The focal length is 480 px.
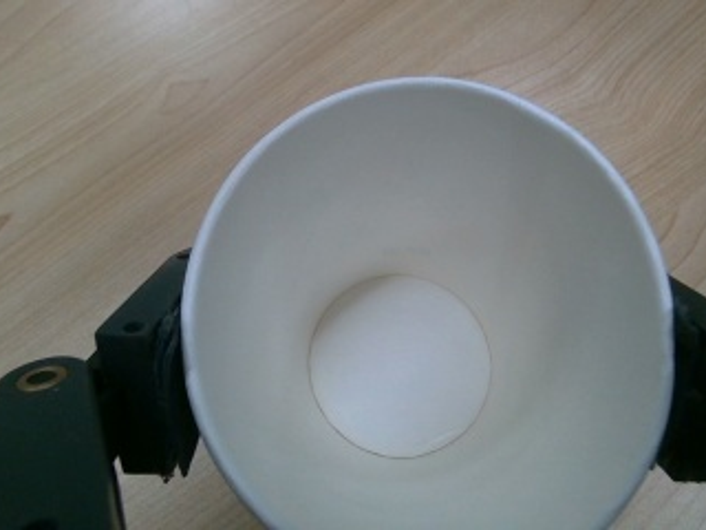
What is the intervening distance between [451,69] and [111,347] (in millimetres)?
166

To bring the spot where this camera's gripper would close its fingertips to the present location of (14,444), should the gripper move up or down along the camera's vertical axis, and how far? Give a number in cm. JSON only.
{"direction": "down", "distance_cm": 1.8}

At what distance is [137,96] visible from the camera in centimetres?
17.9

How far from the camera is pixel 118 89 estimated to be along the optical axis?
0.589ft

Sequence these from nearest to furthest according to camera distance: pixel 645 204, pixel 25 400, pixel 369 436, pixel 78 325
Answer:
pixel 25 400 < pixel 369 436 < pixel 78 325 < pixel 645 204

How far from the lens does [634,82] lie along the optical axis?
0.189m

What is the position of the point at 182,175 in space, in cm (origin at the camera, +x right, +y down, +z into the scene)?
(-6.1, -3.2, 16.9)

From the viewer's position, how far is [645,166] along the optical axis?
0.177m

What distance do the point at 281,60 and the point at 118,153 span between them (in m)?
0.071

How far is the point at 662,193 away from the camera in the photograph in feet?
0.570

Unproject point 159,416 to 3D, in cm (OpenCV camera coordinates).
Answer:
(-2.8, 2.2, 6.9)

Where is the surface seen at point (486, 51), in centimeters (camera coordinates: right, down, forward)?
(5.3, -8.5, 19.1)

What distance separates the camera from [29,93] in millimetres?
178

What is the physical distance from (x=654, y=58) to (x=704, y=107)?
0.028 m

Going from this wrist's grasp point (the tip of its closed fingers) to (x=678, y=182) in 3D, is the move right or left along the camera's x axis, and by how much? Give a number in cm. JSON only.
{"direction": "right", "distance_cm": 11.1}

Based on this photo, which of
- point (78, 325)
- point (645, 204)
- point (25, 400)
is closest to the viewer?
point (25, 400)

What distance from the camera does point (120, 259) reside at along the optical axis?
0.159 meters

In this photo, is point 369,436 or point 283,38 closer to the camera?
point 369,436

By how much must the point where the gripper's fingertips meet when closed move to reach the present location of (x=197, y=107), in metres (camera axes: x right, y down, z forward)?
(-0.067, -0.061, 0.067)

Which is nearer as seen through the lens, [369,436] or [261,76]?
[369,436]

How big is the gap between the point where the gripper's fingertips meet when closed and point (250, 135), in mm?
93

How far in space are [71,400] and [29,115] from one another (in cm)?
15.9

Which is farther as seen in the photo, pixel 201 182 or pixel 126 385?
pixel 201 182

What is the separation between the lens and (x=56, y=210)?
0.537ft

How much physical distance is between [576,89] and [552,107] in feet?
0.045

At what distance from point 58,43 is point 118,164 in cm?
6.1

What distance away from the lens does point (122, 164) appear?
0.170 m
